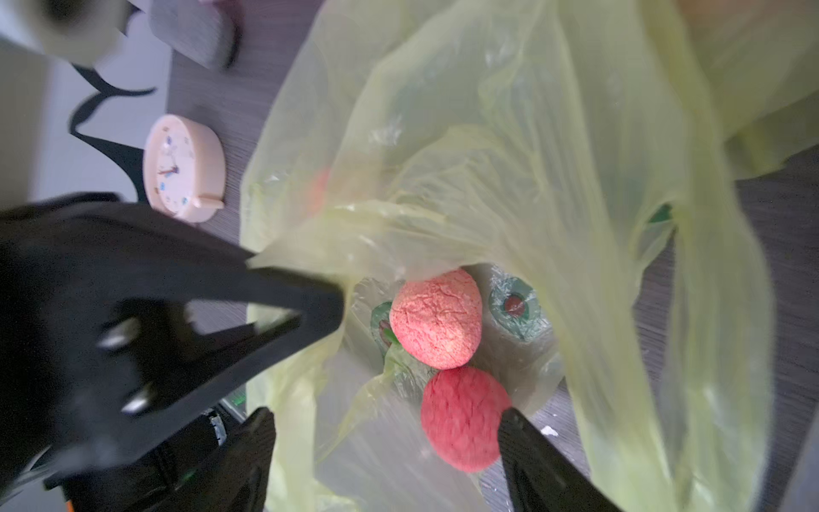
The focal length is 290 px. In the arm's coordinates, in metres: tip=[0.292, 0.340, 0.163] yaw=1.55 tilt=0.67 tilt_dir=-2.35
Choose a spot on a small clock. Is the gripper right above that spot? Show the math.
Small clock: at (184, 169)
Where the gripper would land: (470, 345)
Offset right in the picture ≈ -0.352 m
Offset up in the picture ≈ 0.144 m
Picture right, in the arm's axes = (cos(yaw), sin(yaw)) = (cos(1.55), sin(1.55)) = (0.021, 1.000)
Picture up, in the arm's axes = (-sin(yaw), cos(yaw)) = (-1.000, 0.021)
Move = offset right * picture right + offset up * picture up = -0.352 * (0.021, 1.000) + 0.144 * (-1.000, 0.021) = (-0.151, -0.349) m
New position = tip + move = (0.292, 0.340) + (-0.151, -0.349) = (0.141, -0.009) m
Distance to move = sqrt((-0.151)^2 + (-0.349)^2) = 0.380 m
Lined up (within 0.02 m)? 0.380 >= 0.02, so no
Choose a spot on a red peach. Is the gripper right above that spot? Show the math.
Red peach: at (462, 416)
Where the gripper would land: (470, 345)
Offset right in the picture ≈ -0.001 m
Offset up in the picture ≈ -0.036 m
Picture right, in the arm's axes = (cos(yaw), sin(yaw)) = (cos(1.55), sin(1.55)) = (0.021, 1.000)
Picture up, in the arm's axes = (-sin(yaw), cos(yaw)) = (-1.000, 0.021)
Move = offset right * picture right + offset up * picture up = -0.001 * (0.021, 1.000) + (-0.036) * (-1.000, 0.021) = (0.036, -0.002) m
New position = tip + move = (0.292, 0.340) + (0.036, -0.002) = (0.328, 0.338) m
Distance to move = sqrt(0.036^2 + (-0.002)^2) = 0.036 m
Lined up (within 0.02 m)? 0.036 >= 0.02, so no
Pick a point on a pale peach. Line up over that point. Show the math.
Pale peach: at (437, 319)
Where the gripper would land: (470, 345)
Offset right in the picture ≈ -0.017 m
Offset up in the picture ≈ 0.015 m
Picture right, in the arm's axes = (cos(yaw), sin(yaw)) = (cos(1.55), sin(1.55)) = (0.021, 1.000)
Picture up, in the arm's axes = (-sin(yaw), cos(yaw)) = (-1.000, 0.021)
Move = offset right * picture right + offset up * picture up = -0.017 * (0.021, 1.000) + 0.015 * (-1.000, 0.021) = (-0.015, -0.017) m
New position = tip + move = (0.292, 0.340) + (-0.015, -0.017) = (0.277, 0.323) m
Distance to move = sqrt((-0.015)^2 + (-0.017)^2) = 0.023 m
Lined up before moving (within 0.02 m)? 0.023 >= 0.02, so no
